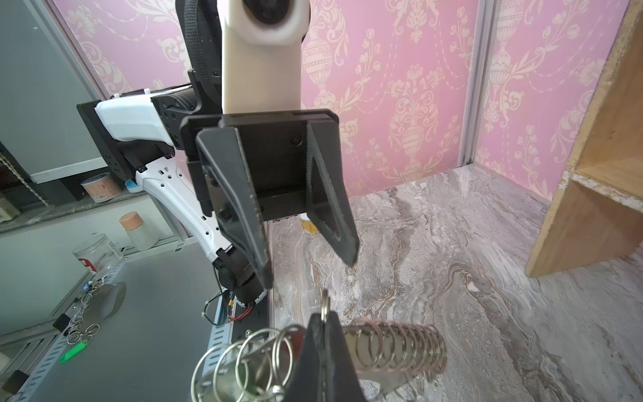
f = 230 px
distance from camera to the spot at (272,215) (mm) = 162
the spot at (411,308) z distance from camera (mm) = 422
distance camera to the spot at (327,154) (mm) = 127
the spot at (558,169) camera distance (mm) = 560
